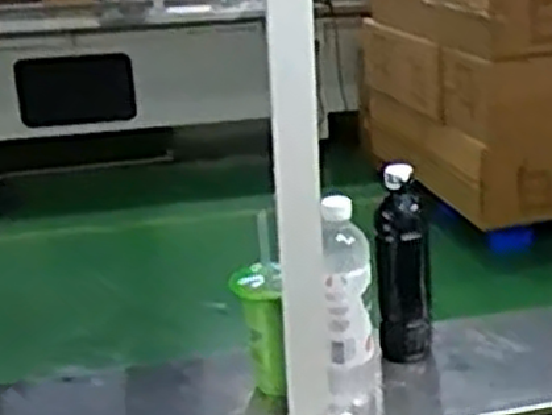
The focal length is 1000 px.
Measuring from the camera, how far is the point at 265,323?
1.06 m

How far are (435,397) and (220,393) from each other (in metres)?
0.28

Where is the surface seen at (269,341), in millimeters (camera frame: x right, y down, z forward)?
(-7, 144, 1070)

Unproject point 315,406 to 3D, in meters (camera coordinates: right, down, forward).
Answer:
(0.041, 0.208, 1.037)

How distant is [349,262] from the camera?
1.00 m

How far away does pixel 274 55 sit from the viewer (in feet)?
3.00

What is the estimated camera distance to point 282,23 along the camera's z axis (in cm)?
90.0

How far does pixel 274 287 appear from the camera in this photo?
105.1 centimetres

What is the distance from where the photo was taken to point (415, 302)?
114.3cm

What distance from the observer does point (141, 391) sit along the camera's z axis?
1189mm

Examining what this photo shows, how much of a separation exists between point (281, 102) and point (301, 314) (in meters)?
0.22

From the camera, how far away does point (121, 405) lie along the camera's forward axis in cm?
118.1

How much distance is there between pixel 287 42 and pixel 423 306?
393 millimetres

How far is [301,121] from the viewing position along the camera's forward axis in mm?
938

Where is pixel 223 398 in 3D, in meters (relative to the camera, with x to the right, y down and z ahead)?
(-0.062, 0.227, 1.191)
